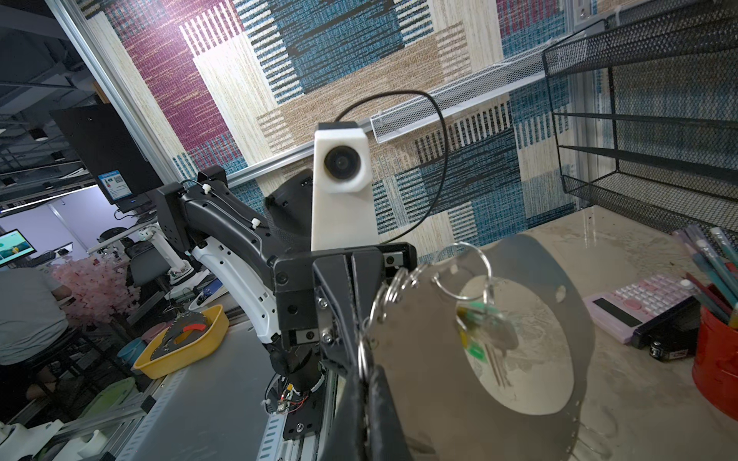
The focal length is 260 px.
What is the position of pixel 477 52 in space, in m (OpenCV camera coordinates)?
(0.259, -0.380, 0.599)

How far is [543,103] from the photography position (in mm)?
637

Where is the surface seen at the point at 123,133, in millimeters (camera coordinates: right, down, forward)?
(-665, -242, 712)

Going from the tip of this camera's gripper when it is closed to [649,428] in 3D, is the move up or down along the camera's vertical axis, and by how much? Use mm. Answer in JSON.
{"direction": "down", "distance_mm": 164}

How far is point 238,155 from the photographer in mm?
680

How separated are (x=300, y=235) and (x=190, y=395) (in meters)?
0.658

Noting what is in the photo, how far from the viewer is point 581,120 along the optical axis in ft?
2.065

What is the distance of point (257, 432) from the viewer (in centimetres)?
48.5

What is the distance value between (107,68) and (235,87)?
28.9 centimetres

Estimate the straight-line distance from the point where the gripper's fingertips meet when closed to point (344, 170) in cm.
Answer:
10.3

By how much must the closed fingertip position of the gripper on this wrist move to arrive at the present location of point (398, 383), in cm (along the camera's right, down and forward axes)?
(1.3, 0.4, 0.3)

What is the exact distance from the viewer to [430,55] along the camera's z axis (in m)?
0.600

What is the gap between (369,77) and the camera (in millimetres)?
617

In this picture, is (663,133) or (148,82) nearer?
(663,133)

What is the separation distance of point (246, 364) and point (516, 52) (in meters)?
0.963

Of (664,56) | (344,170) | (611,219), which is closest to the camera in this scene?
(344,170)

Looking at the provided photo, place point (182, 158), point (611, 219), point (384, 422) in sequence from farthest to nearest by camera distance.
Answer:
point (182, 158) > point (611, 219) > point (384, 422)

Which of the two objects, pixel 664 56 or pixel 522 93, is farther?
pixel 522 93

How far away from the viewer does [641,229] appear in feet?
1.766

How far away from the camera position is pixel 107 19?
1.879 ft

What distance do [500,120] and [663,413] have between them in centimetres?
57.2

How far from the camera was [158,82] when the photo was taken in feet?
2.024

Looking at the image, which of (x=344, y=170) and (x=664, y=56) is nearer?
(x=344, y=170)

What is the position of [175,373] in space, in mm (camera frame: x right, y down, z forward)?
(-541, 393, 739)

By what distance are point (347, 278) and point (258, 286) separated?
0.352 m

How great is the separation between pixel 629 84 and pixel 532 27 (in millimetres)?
225

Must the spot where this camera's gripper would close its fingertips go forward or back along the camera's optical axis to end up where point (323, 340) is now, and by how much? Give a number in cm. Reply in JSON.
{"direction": "forward", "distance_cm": 6.8}
